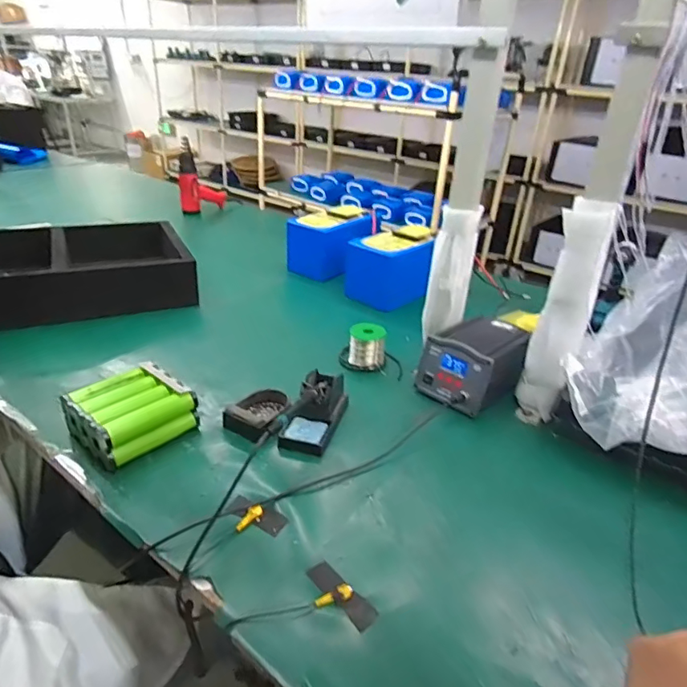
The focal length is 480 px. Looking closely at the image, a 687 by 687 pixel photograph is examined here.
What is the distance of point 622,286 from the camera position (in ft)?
2.254

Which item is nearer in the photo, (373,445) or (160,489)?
(160,489)

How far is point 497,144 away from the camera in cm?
213.2

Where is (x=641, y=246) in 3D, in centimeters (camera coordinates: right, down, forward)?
(40.5, -13.1, 65.7)

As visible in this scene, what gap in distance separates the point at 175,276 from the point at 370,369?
491mm

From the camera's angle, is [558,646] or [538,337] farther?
[538,337]

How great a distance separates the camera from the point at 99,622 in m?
0.633

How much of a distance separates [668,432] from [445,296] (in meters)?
0.381

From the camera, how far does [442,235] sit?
81.1 cm

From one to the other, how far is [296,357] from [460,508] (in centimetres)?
47.3

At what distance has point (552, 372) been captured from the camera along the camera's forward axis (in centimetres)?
75.7

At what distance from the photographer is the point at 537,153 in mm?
2612

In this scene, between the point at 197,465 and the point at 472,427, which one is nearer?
the point at 197,465

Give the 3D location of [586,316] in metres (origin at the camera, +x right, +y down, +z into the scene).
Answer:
(0.355, -0.039, 0.707)

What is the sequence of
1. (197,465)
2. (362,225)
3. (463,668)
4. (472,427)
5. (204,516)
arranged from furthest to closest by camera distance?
(362,225)
(472,427)
(197,465)
(204,516)
(463,668)

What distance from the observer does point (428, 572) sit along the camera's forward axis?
1.771 ft

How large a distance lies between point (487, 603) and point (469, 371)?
364 mm

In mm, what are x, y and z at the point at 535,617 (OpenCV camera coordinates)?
(200, 285, 504)

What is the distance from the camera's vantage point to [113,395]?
694 mm

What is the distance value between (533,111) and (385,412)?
2.363 meters

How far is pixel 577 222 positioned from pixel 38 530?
974 millimetres

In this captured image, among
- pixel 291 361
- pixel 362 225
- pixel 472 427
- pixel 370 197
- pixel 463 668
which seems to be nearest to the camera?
pixel 463 668

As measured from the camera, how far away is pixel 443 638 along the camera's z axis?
0.477 m
